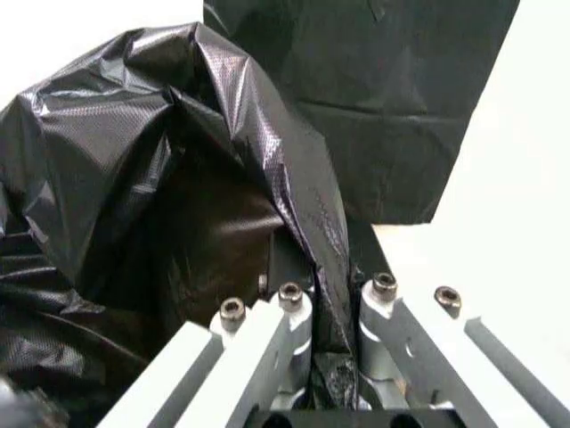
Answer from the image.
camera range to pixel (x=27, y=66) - 39.7 centimeters
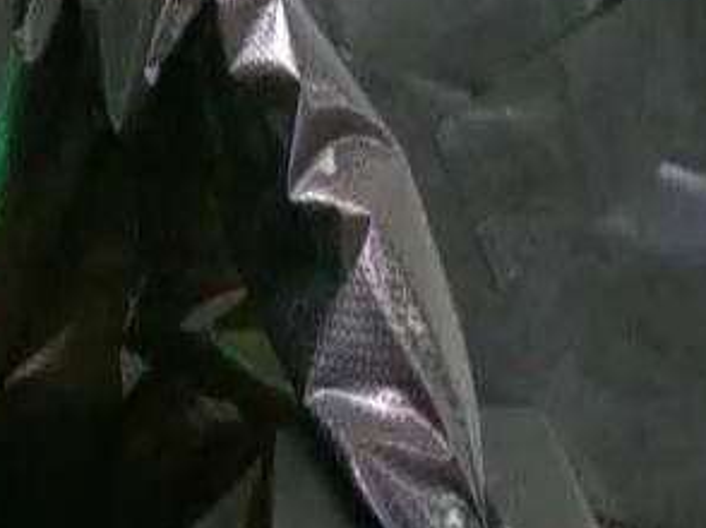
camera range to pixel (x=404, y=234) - 11.3 centimeters
